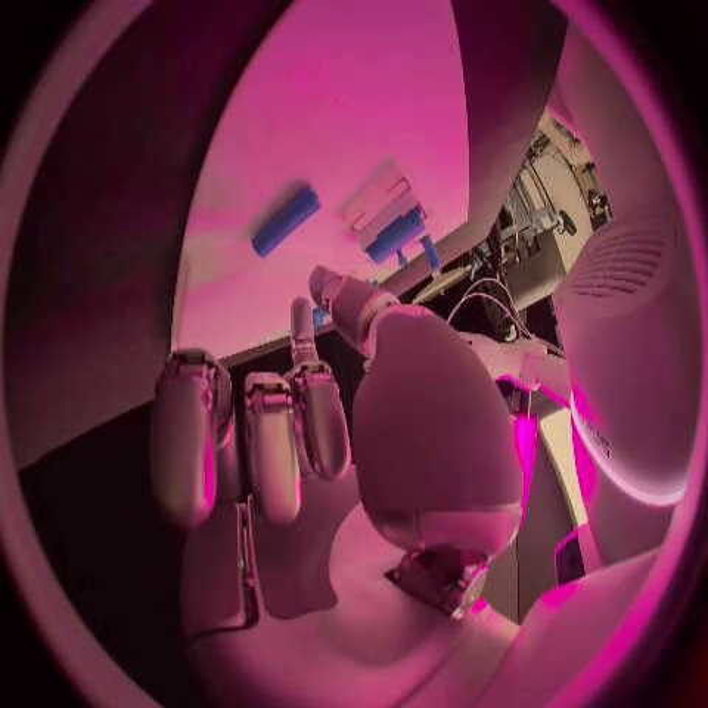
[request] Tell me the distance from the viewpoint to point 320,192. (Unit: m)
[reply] 0.119 m
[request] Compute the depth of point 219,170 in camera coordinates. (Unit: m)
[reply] 0.067 m
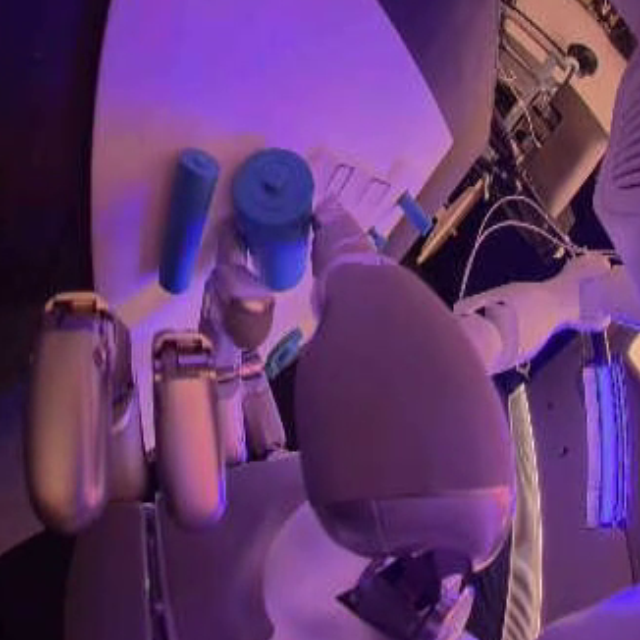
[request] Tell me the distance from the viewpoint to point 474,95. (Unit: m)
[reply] 0.253 m
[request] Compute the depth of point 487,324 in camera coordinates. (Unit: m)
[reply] 0.377 m
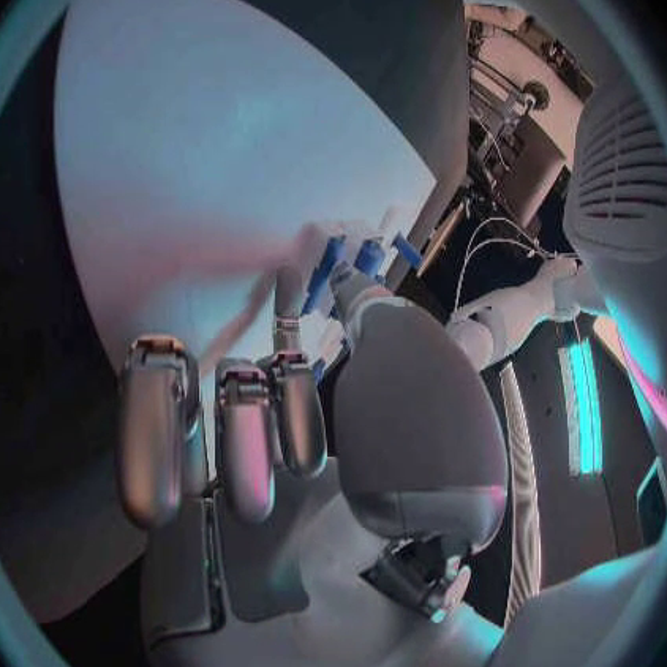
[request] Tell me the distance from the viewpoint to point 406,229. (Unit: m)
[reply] 0.299 m
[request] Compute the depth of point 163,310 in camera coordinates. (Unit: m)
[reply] 0.069 m
